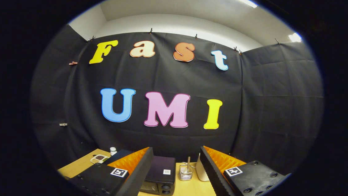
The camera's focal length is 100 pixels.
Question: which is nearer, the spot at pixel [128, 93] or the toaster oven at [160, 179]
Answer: Pretty sure it's the toaster oven at [160, 179].

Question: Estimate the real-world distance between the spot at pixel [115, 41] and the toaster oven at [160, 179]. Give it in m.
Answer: Looks like 1.34 m.

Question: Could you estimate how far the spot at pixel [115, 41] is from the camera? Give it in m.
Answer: Maybe 0.79 m.

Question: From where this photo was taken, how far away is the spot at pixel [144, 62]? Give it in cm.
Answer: 83 cm, roughly.

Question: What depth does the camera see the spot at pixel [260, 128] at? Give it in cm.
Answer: I'd say 68 cm.

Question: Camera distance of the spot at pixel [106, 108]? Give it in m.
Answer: Somewhere near 0.75 m.

